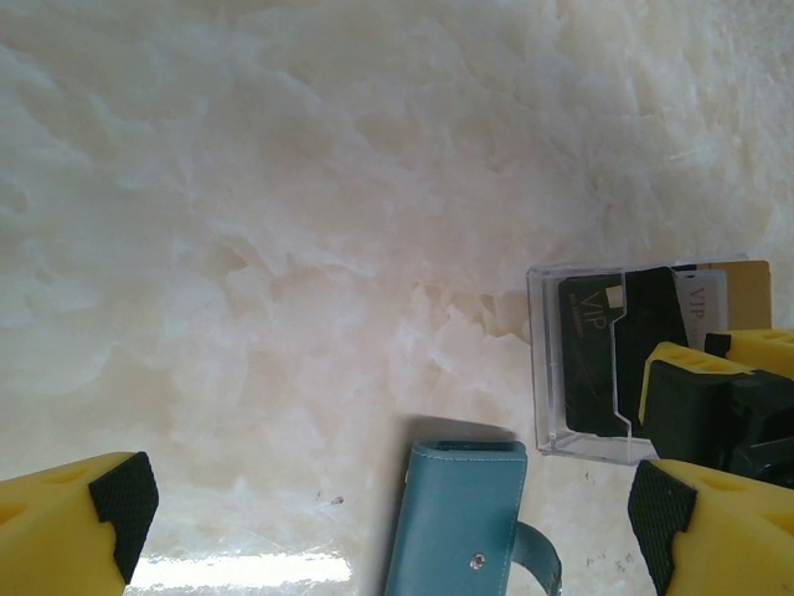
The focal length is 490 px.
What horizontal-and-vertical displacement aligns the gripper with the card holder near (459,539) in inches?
1.2 to the right and 4.9 down

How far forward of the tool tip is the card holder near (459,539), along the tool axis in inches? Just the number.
3.3

